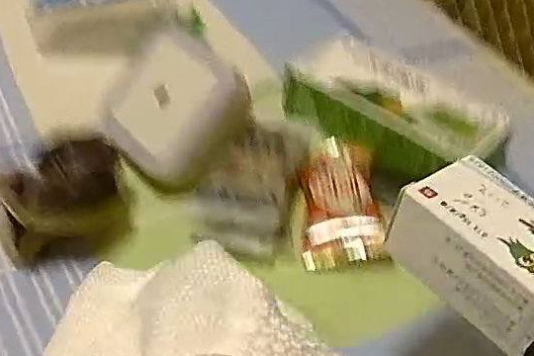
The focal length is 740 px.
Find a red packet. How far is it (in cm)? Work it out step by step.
Location: (340, 209)
Opposite edges: (302, 204), (377, 203)
Apparent span = √((377 - 302)² + (204 - 203)²) = 75 px
Physical span ≈ 3.5 cm
Distance from the camera = focal length × physical span / apparent span = 740 × 3.5 / 75 = 34.5 cm
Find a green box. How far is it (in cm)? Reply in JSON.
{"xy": [390, 110], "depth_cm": 36.8}
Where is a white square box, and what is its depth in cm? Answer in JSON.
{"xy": [172, 105], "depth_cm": 34.7}
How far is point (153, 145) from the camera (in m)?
0.35
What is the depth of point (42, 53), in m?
0.43
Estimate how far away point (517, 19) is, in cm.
89.5
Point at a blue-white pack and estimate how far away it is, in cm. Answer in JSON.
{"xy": [103, 1], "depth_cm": 40.8}
